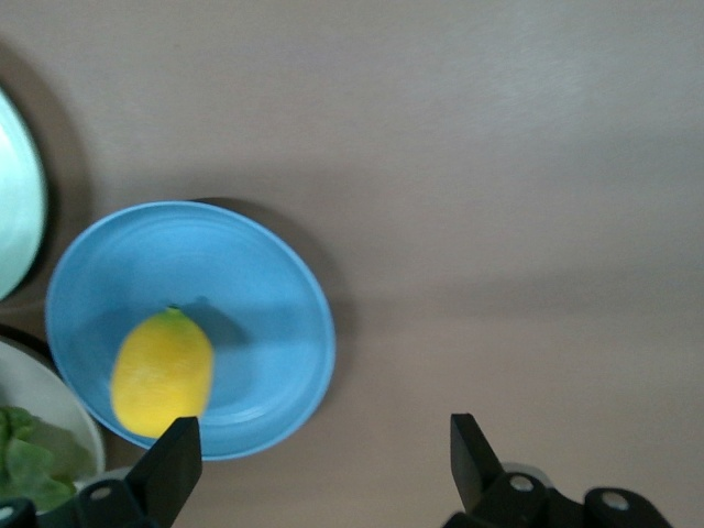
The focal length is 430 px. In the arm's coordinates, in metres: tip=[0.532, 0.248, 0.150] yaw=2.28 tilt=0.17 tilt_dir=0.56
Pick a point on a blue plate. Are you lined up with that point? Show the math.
Blue plate: pixel (199, 257)
Where the gripper would land: (342, 292)
Error right in the picture ≈ -0.096 m
Error up in the picture ≈ 0.027 m
Picture right, in the arm's axes = (cos(yaw), sin(yaw)) = (cos(2.28), sin(2.28)) = (-0.651, 0.759)
Picture up, in the arm's axes = (-sin(yaw), cos(yaw)) = (-0.759, -0.651)
Move = error right × picture right + error up × picture up = -0.096 × (-0.651, 0.759) + 0.027 × (-0.759, -0.651) = (0.042, -0.090) m
Target = tip + move = (0.532, 0.248) + (0.042, -0.090) = (0.574, 0.158) m
Distance to move = √(0.042² + (-0.090)²) = 0.099 m
Lined up (within 0.02 m)? 0.099 ≥ 0.02, so no
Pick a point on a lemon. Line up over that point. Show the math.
Lemon: pixel (162, 374)
Where the gripper would land: (342, 292)
Error right in the picture ≈ -0.109 m
Error up in the picture ≈ -0.034 m
Picture right, in the arm's axes = (cos(yaw), sin(yaw)) = (cos(2.28), sin(2.28)) = (-0.651, 0.759)
Picture up, in the arm's axes = (-sin(yaw), cos(yaw)) = (-0.759, -0.651)
Move = error right × picture right + error up × picture up = -0.109 × (-0.651, 0.759) + (-0.034) × (-0.759, -0.651) = (0.097, -0.061) m
Target = tip + move = (0.532, 0.248) + (0.097, -0.061) = (0.629, 0.187) m
Distance to move = √(0.097² + (-0.061)²) = 0.115 m
Lined up already (within 0.02 m)? 0.115 ≥ 0.02, so no
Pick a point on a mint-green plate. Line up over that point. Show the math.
Mint-green plate: pixel (23, 187)
Where the gripper would land: (342, 292)
Error right in the picture ≈ -0.199 m
Error up in the picture ≈ 0.077 m
Picture right, in the arm's axes = (cos(yaw), sin(yaw)) = (cos(2.28), sin(2.28)) = (-0.651, 0.759)
Picture up, in the arm's axes = (-sin(yaw), cos(yaw)) = (-0.759, -0.651)
Move = error right × picture right + error up × picture up = -0.199 × (-0.651, 0.759) + 0.077 × (-0.759, -0.651) = (0.071, -0.201) m
Target = tip + move = (0.532, 0.248) + (0.071, -0.201) = (0.603, 0.047) m
Distance to move = √(0.071² + (-0.201)²) = 0.213 m
Lined up already (within 0.02 m)? 0.213 ≥ 0.02, so no
